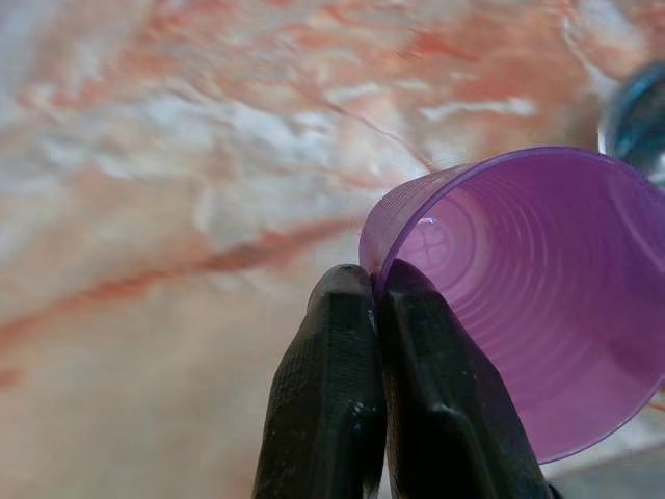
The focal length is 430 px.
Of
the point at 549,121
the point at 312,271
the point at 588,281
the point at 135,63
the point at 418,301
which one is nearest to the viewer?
the point at 418,301

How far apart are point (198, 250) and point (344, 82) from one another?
15.2 centimetres

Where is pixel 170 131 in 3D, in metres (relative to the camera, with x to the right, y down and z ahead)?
(-0.111, -0.079, 0.279)

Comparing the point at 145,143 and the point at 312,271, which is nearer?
the point at 312,271

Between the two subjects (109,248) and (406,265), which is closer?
(406,265)

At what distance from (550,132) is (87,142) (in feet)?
0.987

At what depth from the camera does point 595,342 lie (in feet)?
0.380

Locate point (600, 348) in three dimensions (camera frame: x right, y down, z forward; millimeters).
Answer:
(72, 27, 114)

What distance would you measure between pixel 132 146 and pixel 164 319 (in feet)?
0.418

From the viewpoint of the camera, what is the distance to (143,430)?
0.195 metres

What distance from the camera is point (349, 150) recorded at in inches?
10.29

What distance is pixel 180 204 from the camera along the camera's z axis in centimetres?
25.1

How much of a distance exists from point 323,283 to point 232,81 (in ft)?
0.850

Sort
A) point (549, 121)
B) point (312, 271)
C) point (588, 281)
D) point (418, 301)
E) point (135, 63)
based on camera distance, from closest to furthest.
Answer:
1. point (418, 301)
2. point (588, 281)
3. point (312, 271)
4. point (549, 121)
5. point (135, 63)

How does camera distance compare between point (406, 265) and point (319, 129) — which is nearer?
point (406, 265)

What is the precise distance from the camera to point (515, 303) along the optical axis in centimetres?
14.5

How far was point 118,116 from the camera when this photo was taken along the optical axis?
288mm

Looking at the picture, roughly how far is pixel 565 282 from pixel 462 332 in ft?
0.260

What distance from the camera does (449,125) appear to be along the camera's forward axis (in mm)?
267

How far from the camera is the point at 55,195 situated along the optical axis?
0.853ft

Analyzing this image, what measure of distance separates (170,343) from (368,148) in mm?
160

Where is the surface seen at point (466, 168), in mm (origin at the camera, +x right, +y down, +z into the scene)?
(28, -17, 90)

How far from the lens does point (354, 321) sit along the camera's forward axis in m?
0.068
